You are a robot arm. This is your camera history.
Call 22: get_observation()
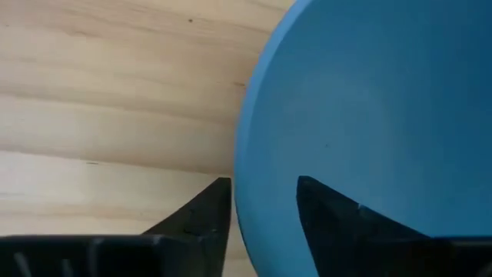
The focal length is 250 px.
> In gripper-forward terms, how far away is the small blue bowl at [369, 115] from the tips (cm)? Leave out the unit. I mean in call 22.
6.2
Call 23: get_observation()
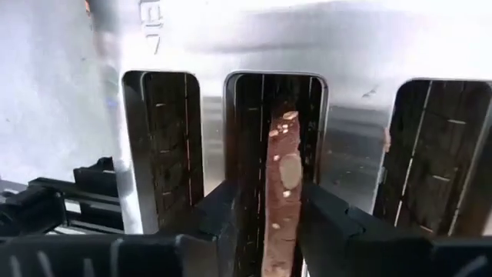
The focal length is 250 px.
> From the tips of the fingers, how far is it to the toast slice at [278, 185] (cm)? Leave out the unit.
2.9
